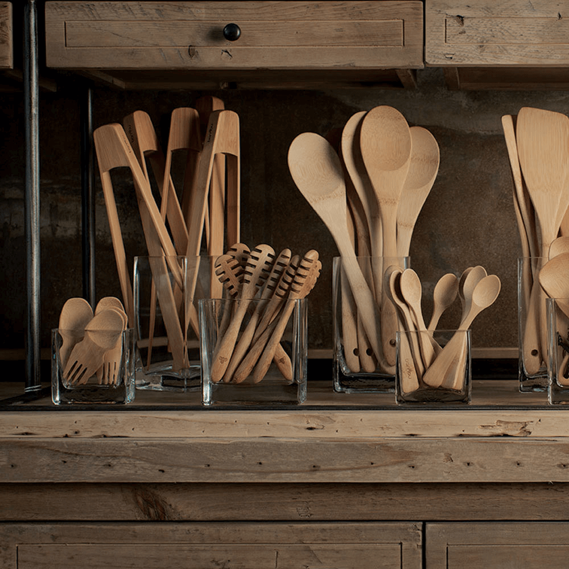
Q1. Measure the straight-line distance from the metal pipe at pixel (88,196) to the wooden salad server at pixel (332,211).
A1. The distance is about 0.37 m.

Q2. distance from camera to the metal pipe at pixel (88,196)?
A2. Roughly 1.56 m.

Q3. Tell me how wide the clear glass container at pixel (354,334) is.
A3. roughly 0.08 m

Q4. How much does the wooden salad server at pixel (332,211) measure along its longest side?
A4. Maybe 0.29 m.

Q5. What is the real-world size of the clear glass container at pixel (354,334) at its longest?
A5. 0.17 m or so.

